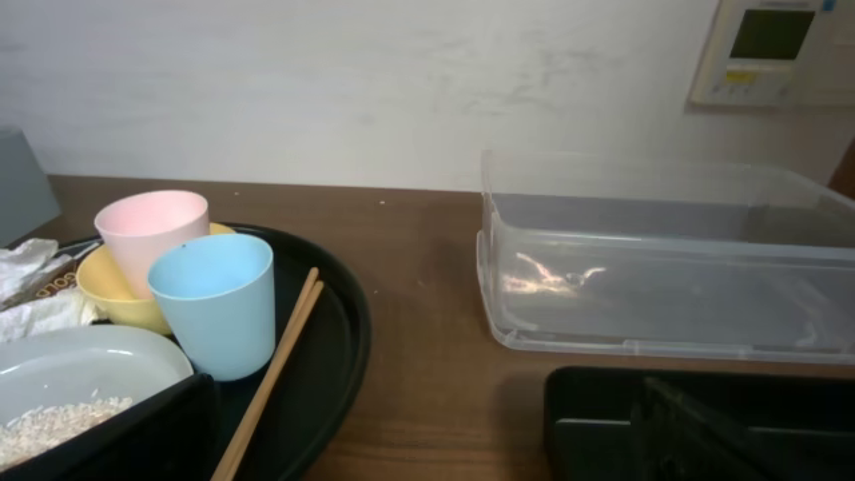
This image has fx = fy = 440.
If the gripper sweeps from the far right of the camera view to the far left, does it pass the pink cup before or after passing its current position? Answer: after
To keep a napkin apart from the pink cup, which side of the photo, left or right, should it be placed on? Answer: right
